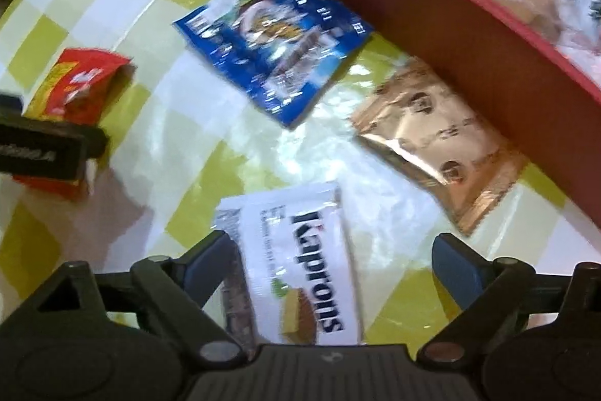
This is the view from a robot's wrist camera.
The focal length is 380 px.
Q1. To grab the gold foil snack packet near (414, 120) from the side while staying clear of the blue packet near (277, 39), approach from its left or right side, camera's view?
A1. Right

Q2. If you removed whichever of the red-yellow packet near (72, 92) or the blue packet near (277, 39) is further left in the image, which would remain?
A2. The blue packet

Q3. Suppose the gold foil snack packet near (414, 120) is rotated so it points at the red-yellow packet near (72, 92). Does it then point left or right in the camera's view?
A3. Left

